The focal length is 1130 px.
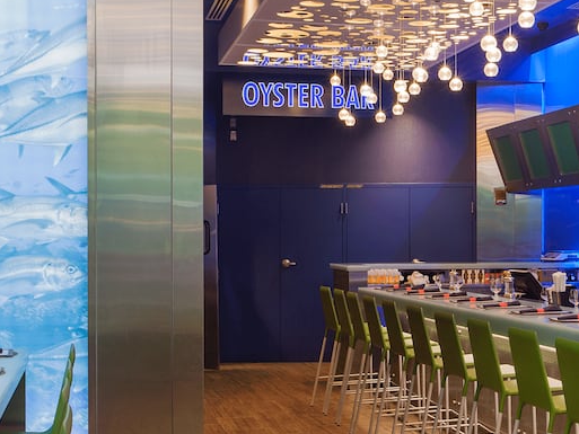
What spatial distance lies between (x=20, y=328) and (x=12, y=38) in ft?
4.33

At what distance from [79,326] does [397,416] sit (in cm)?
365

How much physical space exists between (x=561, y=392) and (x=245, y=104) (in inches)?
320

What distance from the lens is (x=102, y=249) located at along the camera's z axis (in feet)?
17.1

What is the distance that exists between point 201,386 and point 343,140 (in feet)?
28.1

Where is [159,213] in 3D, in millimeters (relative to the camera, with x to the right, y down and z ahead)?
(-581, -14, 5229)

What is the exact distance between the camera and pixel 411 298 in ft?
28.5

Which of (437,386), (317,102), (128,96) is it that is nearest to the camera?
(128,96)

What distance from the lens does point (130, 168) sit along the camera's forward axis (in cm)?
522

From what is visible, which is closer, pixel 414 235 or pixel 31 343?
pixel 31 343

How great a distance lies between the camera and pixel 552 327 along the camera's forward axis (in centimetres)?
583

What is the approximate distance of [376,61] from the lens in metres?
11.0

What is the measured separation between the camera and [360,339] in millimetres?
8766

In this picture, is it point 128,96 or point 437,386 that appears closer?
point 128,96

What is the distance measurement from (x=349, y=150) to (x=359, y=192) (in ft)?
1.70

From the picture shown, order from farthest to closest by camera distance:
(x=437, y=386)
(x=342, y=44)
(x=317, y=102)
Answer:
(x=317, y=102) → (x=342, y=44) → (x=437, y=386)

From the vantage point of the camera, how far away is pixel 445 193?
1367 centimetres

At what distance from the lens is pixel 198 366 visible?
5234 millimetres

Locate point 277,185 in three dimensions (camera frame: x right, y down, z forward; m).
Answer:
(-0.13, -0.37, 13.40)

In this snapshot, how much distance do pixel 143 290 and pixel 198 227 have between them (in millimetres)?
378

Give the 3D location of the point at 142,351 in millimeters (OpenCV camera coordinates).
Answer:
(-662, 615, 5251)

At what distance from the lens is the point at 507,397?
6.50 meters
